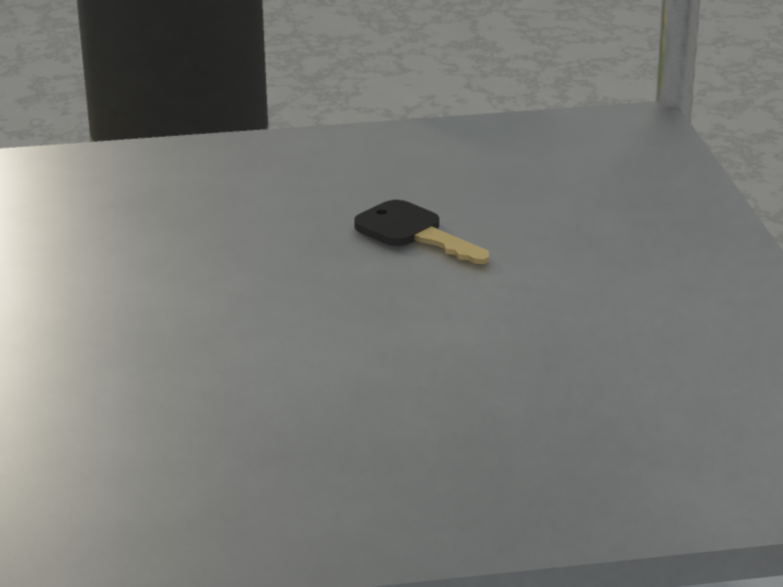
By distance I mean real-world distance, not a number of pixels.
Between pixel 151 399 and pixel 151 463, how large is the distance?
0.034m

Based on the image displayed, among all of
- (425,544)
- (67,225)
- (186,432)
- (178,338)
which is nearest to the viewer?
(425,544)

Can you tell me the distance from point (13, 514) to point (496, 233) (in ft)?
0.710

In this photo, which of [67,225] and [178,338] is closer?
[178,338]

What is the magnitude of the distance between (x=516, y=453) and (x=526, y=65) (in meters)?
2.941

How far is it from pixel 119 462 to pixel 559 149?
25.3cm

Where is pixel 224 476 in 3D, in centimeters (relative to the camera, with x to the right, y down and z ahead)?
(-4.7, 5.2, 52.6)

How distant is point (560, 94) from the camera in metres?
3.310

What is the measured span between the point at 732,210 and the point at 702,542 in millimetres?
200

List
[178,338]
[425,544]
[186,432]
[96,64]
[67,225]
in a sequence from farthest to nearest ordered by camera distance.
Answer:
[96,64] → [67,225] → [178,338] → [186,432] → [425,544]

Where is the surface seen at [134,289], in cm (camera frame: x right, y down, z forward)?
(-8.6, -0.1, 62.1)

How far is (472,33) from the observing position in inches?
140.55

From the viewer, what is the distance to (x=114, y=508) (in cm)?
51.3

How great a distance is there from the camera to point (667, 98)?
0.747 m

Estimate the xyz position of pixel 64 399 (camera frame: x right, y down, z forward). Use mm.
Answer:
(-99, 32, 562)

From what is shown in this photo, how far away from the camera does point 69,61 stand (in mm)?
3469

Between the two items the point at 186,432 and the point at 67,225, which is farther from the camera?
the point at 67,225

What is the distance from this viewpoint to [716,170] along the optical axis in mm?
697

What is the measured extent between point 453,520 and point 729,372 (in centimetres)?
11.5

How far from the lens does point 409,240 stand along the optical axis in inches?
25.48

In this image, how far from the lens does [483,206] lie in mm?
672

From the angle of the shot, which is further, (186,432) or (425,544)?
(186,432)

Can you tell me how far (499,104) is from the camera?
10.745ft
